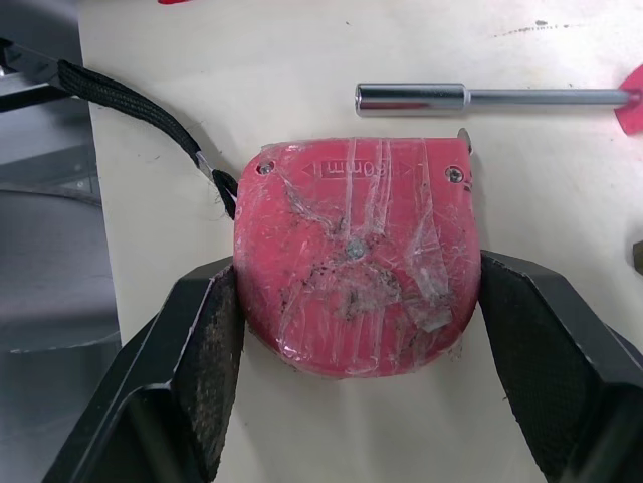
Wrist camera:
Need depth of the red tape measure near (x=354, y=283) from the camera.
Answer:
8.4cm
I want to know how far the spot at pixel (x=422, y=403) is from the camera.
Answer:
9.4cm
Depth reading at the spot at pixel (x=109, y=90)?
Answer:
11.3cm
Looking at this photo, what's the depth of the spot at pixel (x=105, y=125)?
Answer:
11.5cm
the depth at the spot at pixel (x=259, y=361)?
Answer:
9.5cm
Any idea how far the red tape measure near (x=354, y=283) is from the spot at pixel (x=242, y=327)?
Answer:
3.0cm
Find the distance between the spot at pixel (x=259, y=361) and the spot at pixel (x=109, y=90).
Answer:
8.8cm
What is the depth value of the spot at pixel (x=511, y=206)?
Answer:
11.1cm
